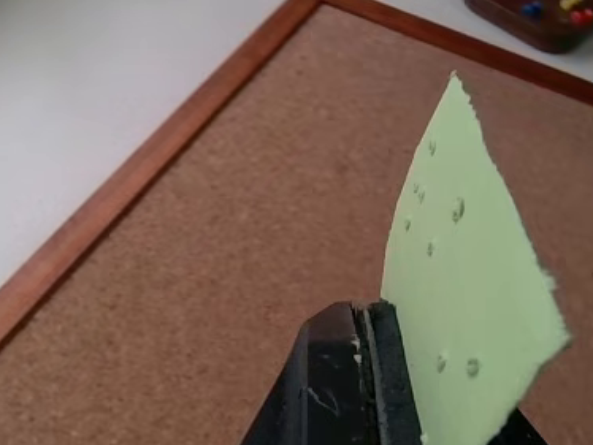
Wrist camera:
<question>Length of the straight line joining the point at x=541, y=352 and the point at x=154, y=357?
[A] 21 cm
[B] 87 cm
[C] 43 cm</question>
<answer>[A]</answer>
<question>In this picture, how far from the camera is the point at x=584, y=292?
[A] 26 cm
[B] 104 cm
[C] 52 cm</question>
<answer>[A]</answer>
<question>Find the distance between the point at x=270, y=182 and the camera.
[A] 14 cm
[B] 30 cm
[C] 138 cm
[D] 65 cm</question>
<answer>[B]</answer>
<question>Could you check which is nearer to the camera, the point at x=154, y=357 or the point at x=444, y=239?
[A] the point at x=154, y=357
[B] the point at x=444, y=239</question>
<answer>[B]</answer>
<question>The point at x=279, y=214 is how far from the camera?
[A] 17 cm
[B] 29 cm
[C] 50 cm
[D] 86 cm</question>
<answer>[B]</answer>
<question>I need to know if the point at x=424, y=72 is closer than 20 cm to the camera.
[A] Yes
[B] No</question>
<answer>[B]</answer>
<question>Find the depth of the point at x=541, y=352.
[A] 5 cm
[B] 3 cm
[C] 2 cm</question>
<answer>[A]</answer>
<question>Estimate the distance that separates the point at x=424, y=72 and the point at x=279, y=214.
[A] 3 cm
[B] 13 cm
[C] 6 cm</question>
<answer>[B]</answer>
